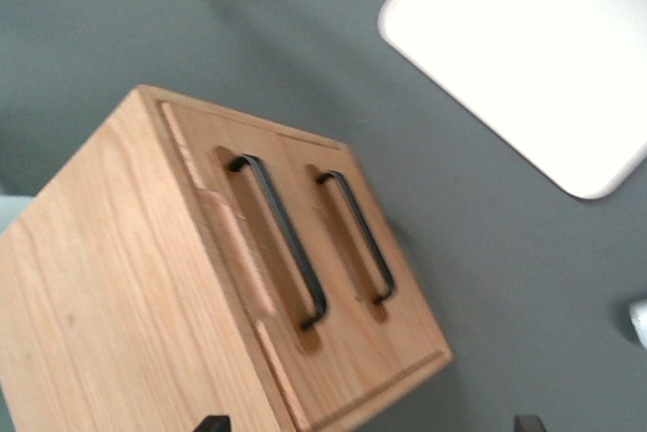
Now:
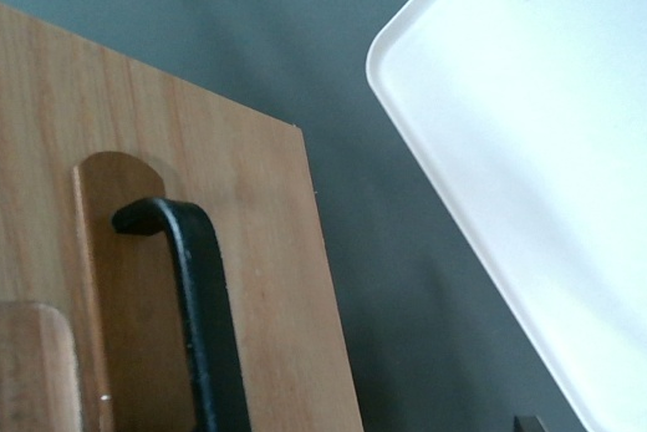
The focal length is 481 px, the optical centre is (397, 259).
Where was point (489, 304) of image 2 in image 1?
[497, 149]
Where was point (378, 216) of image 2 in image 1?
[413, 120]
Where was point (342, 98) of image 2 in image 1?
[370, 54]
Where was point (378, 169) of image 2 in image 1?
[406, 91]
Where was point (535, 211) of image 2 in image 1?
[511, 85]
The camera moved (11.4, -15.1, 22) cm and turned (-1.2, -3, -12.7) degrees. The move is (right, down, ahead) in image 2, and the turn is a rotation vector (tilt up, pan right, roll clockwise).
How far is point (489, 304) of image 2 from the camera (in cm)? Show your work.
Match in image 1: (497, 149)
Lens distortion: small
With the camera's turn undone = (497, 149) rotated by (1.2, 3, 12.7) degrees = (547, 165)
Shift in y = 165 - 304 = -139 px
Pixels from centre = 165 - 259 = -94 px
Depth = (focal length * move down - pixels from centre * move ahead) / shift = (481 * (-15.1) - (-94) * 22) / (-139) = (-7263.1 - (-2068)) / (-139) = -5195.1 / (-139) = 37.4 cm
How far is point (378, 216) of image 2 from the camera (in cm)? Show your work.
Match in image 1: (413, 120)
Lens distortion: small
With the camera's turn undone = (413, 120) rotated by (1.2, 3, 12.7) degrees = (470, 118)
Shift in y = 118 - 216 = -98 px
Pixels from centre = 118 - 259 = -141 px
Depth = (focal length * move down - pixels from centre * move ahead) / shift = (481 * (-15.1) - (-141) * 22) / (-98) = (-7263.1 - (-3102)) / (-98) = -4161.1 / (-98) = 42.5 cm
